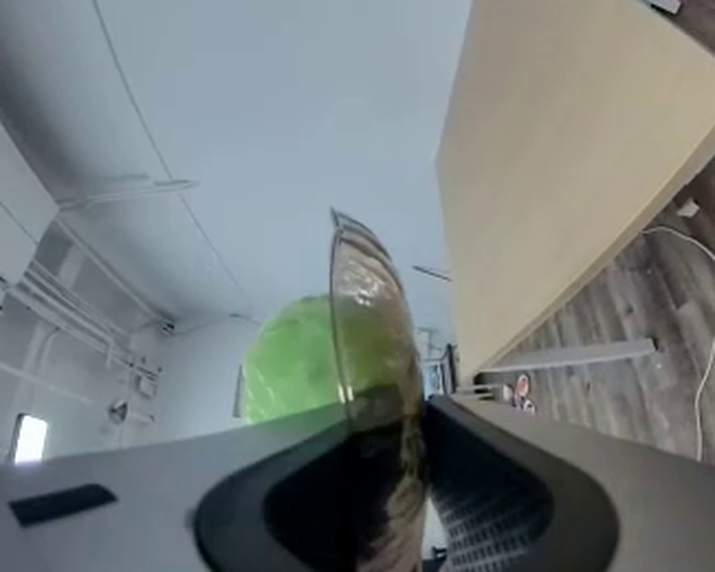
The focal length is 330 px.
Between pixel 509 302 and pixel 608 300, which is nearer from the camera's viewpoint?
pixel 509 302

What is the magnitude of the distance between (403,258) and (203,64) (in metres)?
1.61

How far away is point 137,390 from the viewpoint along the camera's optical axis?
9.068 feet

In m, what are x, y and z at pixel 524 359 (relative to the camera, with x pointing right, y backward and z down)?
(0.514, -0.955, 0.242)

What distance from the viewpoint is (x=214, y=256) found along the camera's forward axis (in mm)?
2269

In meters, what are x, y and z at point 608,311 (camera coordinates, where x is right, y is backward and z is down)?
(1.088, -1.216, 0.140)

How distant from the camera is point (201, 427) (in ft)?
9.51

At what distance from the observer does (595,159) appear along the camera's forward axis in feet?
1.12

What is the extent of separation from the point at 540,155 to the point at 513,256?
0.21 meters

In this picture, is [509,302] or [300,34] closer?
[509,302]

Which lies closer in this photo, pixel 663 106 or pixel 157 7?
pixel 663 106

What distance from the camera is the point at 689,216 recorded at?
744mm

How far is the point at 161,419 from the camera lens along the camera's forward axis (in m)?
2.89

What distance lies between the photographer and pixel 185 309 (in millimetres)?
3144

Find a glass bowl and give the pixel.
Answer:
(366,322)

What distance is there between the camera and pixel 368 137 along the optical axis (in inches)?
52.79

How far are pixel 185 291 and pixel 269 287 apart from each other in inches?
31.19

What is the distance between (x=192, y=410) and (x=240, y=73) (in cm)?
289.2
